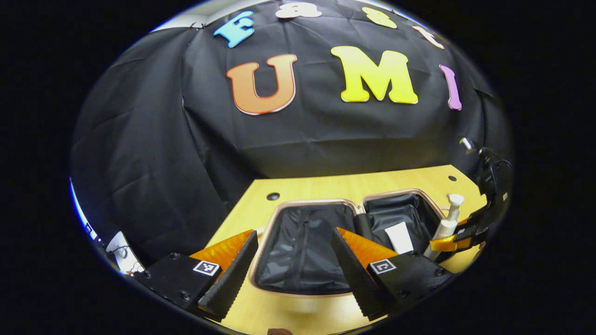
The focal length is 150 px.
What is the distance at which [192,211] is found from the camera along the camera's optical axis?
21.03 inches

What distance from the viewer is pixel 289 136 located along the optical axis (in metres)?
0.549

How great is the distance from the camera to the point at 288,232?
1.062 ft

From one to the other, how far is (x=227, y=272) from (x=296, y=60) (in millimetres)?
653

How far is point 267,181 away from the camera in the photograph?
63.6 centimetres

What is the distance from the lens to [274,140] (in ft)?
1.842

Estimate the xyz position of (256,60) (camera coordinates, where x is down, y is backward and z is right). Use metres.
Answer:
(-0.507, -0.427, -0.167)

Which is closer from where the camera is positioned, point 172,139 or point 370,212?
point 370,212

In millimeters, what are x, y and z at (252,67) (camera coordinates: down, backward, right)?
(-467, -442, -181)

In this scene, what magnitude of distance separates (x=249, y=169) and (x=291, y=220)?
394 mm

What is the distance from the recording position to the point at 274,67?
44.0cm

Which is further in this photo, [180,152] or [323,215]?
[180,152]

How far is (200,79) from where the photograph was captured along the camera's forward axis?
17.16 inches

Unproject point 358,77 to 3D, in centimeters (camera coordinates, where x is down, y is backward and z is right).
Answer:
(-38.9, -41.1, 22.7)

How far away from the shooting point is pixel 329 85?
17.68 inches

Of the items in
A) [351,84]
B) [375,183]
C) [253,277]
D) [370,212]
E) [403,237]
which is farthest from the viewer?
[375,183]

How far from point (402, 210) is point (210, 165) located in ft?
2.584

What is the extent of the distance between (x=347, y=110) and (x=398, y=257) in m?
0.533

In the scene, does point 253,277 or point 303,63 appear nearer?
point 253,277

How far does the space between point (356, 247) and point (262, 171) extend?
58.6 centimetres

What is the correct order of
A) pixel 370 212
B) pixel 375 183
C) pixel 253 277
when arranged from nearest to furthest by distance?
1. pixel 253 277
2. pixel 370 212
3. pixel 375 183

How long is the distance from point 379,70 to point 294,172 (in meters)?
0.614

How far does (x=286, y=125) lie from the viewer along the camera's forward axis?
534mm
